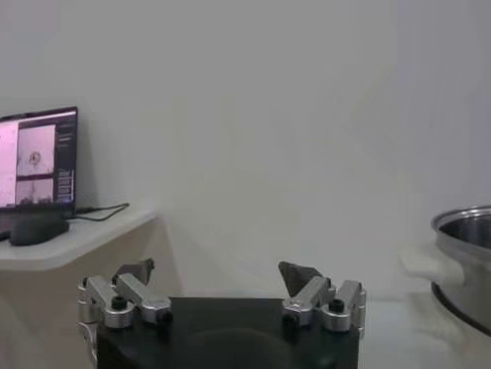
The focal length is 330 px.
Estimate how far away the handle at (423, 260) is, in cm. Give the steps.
Real span ≈ 6.4 cm
Endpoints: (399, 252), (463, 273)
Span in pixels = √((463 − 399)² + (273 − 252)²) = 67 px
Depth = focal length × real span ÷ span in pixels = 330 × 6.4 ÷ 67 = 31.5 cm
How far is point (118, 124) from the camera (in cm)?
76.7
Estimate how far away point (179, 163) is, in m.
0.738
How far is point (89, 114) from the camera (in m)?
0.784
